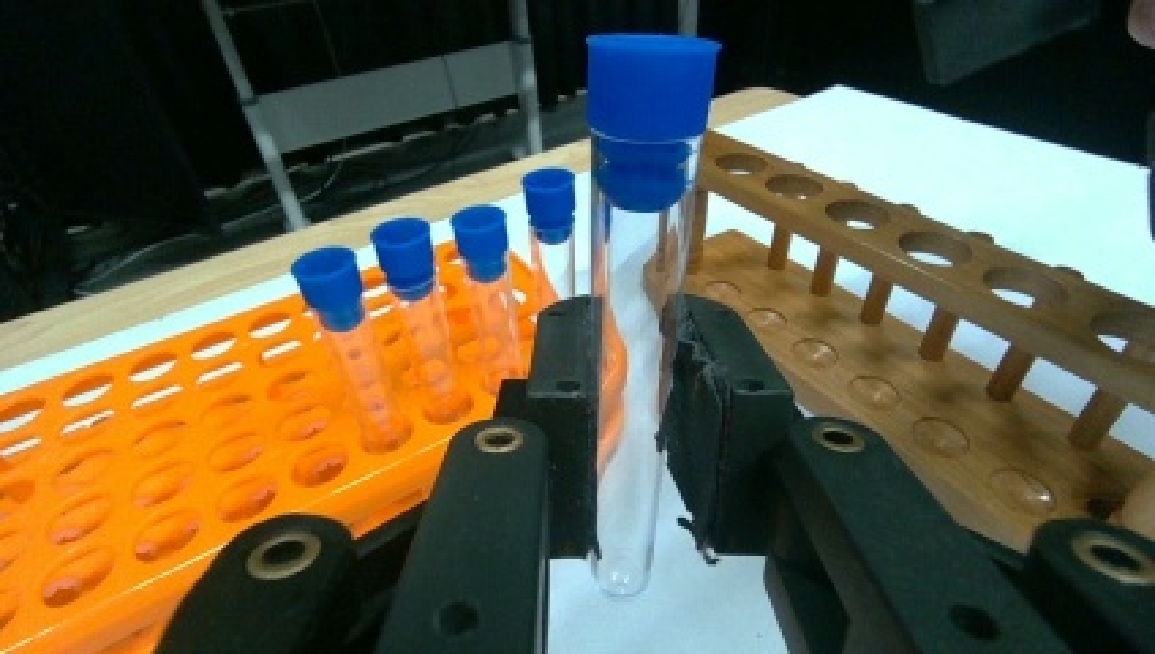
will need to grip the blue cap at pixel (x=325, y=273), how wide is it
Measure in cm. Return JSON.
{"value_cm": 1.4}
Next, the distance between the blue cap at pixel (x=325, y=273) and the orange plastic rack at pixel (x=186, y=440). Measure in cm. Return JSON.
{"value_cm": 10.1}
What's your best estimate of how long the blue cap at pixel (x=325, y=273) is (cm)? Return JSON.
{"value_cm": 2.2}
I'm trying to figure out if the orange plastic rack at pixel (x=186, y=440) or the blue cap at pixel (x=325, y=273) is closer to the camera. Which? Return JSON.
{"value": "blue cap"}
